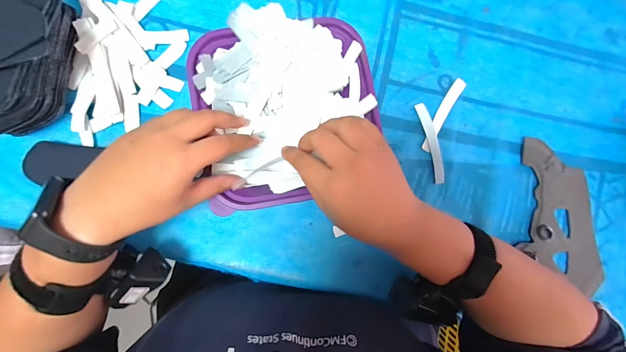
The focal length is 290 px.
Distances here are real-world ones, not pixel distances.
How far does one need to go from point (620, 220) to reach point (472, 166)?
0.735 feet

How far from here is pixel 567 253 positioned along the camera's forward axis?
367 mm

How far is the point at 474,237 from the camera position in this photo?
25.2 centimetres

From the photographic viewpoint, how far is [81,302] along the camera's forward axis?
9.35 inches

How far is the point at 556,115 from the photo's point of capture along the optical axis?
37.7 centimetres

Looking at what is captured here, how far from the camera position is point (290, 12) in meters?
0.342

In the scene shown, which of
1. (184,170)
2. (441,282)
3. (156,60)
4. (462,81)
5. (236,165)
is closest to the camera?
(184,170)

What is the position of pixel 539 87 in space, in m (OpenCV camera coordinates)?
(0.299, -0.117, 0.380)

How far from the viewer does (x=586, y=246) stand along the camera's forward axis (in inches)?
14.48

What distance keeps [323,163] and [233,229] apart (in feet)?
0.492

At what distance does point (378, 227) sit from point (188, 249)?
0.682 feet

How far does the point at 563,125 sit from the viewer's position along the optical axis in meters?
0.379

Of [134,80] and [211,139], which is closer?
[211,139]

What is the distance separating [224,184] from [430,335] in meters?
0.427

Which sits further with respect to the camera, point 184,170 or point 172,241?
point 172,241

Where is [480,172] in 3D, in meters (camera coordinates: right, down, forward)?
(0.207, -0.004, 0.354)

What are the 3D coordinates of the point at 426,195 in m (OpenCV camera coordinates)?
(0.136, 0.023, 0.346)

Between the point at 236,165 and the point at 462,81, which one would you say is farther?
the point at 462,81

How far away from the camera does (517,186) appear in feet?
1.199

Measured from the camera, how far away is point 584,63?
1.277 feet

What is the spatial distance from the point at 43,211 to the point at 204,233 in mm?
140

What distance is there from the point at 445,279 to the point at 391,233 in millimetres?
71

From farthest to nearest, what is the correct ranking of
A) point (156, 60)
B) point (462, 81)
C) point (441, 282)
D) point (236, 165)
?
point (462, 81), point (156, 60), point (236, 165), point (441, 282)
